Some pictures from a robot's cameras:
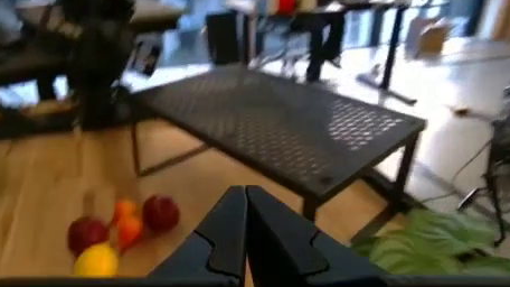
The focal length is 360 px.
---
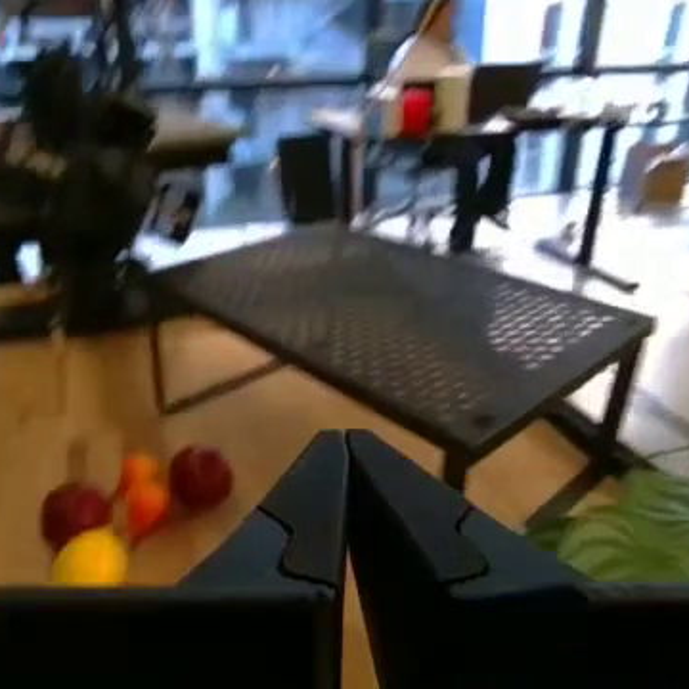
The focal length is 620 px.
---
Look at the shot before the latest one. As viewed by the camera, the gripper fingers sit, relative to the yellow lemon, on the right.
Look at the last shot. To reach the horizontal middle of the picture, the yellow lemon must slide right.
